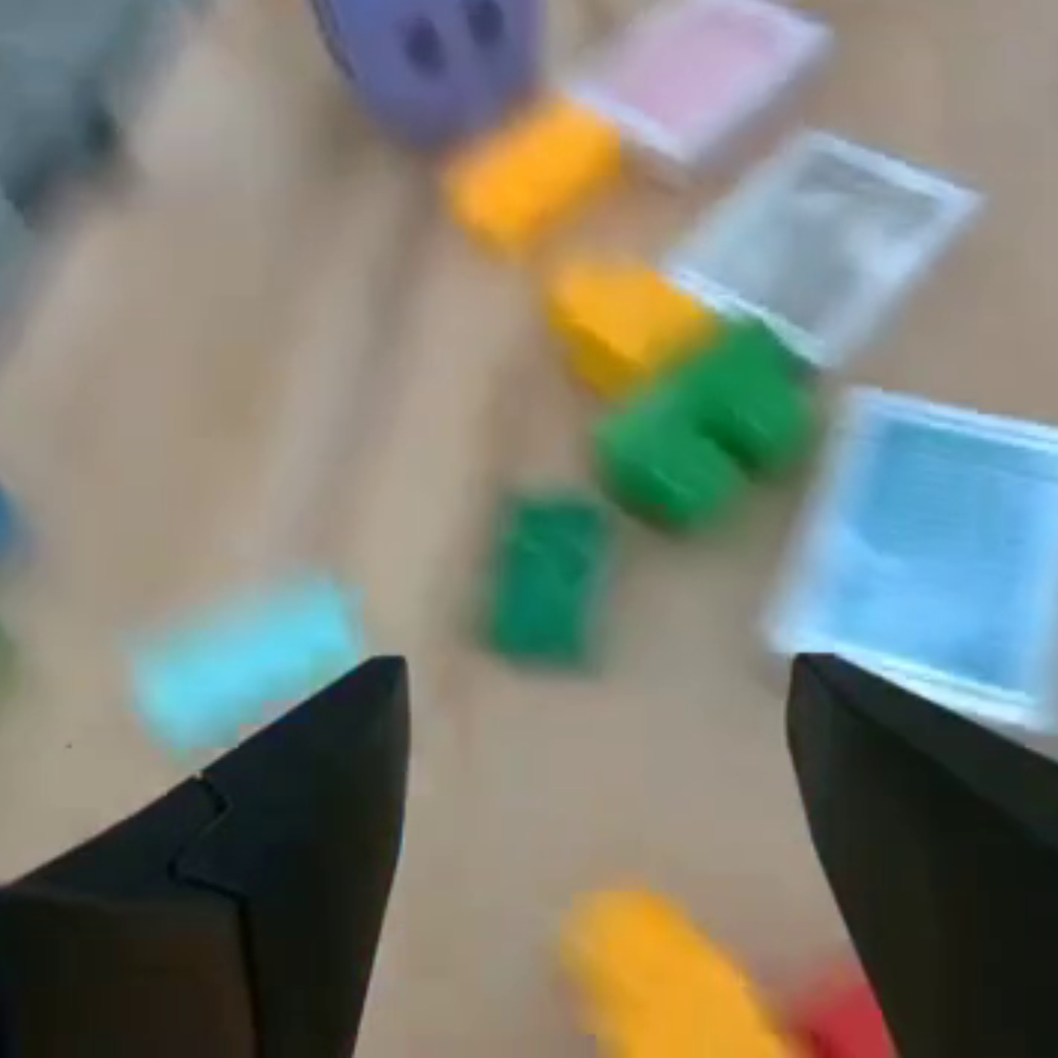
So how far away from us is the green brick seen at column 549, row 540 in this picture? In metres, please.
0.275m

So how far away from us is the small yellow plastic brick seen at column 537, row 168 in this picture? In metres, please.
0.360m

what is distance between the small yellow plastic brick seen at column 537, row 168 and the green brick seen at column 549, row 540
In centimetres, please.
16.2cm

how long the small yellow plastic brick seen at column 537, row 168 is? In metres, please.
0.067m

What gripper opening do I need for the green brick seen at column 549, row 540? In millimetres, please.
31mm

